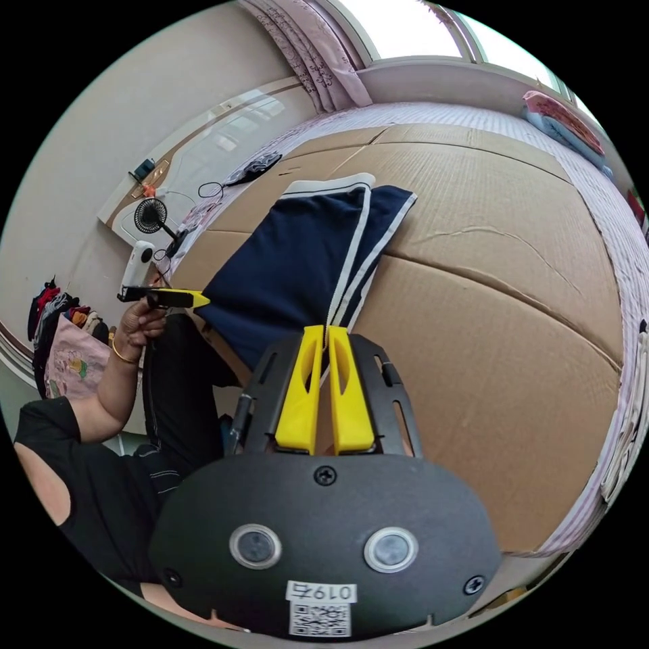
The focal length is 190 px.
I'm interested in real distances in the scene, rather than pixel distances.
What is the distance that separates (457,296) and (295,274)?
31.7cm

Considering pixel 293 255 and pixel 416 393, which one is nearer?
pixel 416 393

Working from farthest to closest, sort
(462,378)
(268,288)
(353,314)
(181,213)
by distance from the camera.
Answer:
(181,213) → (268,288) → (353,314) → (462,378)

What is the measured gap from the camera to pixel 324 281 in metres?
0.34

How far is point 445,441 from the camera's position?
0.20 meters

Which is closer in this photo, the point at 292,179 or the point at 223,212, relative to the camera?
the point at 292,179

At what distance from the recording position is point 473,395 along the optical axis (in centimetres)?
20.7

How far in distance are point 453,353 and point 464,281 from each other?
131 mm

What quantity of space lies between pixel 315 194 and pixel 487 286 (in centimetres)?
47.0

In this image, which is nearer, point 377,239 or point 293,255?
point 377,239

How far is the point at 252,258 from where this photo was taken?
1.601 ft

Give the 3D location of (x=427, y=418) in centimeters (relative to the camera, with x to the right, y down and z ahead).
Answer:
(14.5, 12.4, 22.6)

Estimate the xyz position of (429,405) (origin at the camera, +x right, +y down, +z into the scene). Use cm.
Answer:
(14.9, 10.7, 23.1)

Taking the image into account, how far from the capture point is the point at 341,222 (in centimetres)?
37.6

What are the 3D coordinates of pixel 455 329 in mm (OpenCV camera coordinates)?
(202, 0, 252)

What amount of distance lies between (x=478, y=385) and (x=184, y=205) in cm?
224.5

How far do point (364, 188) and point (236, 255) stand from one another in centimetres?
40.8

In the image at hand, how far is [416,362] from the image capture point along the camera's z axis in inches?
10.31

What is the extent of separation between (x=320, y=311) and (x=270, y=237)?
1.022 feet

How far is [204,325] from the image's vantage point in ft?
1.74

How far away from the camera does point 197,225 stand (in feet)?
3.75

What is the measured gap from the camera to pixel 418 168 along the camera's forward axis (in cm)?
43.7

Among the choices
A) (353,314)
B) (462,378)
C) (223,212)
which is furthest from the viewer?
(223,212)
